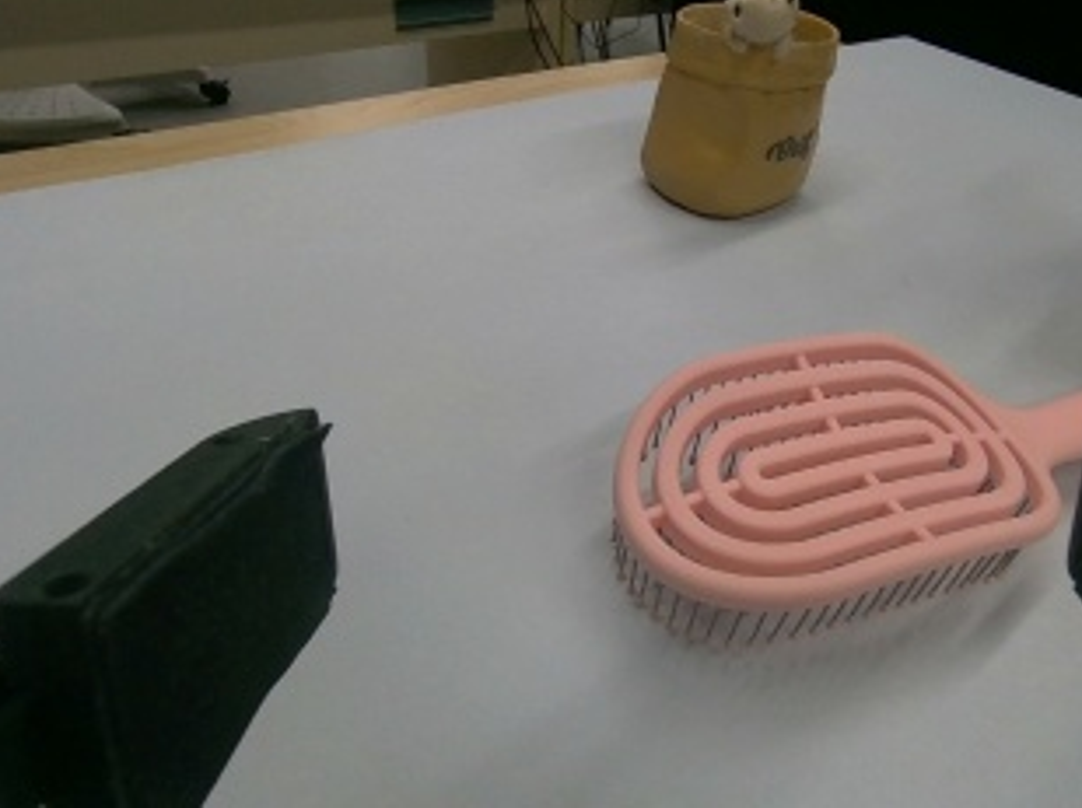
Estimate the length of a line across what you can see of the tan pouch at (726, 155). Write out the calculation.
Real size ≈ 7.3 cm
Opposite edges: (712, 215), (754, 46)
Size in the image = sqrt((754 - 712)^2 + (215 - 46)^2) = 174 px
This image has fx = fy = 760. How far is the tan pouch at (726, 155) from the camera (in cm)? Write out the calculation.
Depth = focal length * real size / size in the image = 760 * 7.3 / 174 = 31.9 cm
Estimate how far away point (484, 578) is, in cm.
18.9
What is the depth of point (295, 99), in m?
1.993
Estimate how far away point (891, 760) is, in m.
0.163
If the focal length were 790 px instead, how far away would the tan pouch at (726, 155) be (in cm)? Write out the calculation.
Depth = focal length * real size / size in the image = 790 * 7.3 / 174 = 33.1 cm
